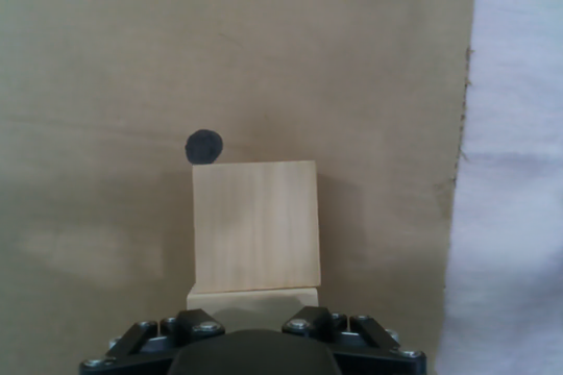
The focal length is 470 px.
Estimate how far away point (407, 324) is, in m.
0.29
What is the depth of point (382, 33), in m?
0.29
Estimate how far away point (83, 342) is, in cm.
27.5
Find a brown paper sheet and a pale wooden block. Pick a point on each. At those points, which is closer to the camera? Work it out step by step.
Brown paper sheet: at (322, 79), depth ≈ 28.9 cm
Pale wooden block: at (254, 197), depth ≈ 19.3 cm
Depths: 19.3 < 28.9
Closer to the camera: pale wooden block
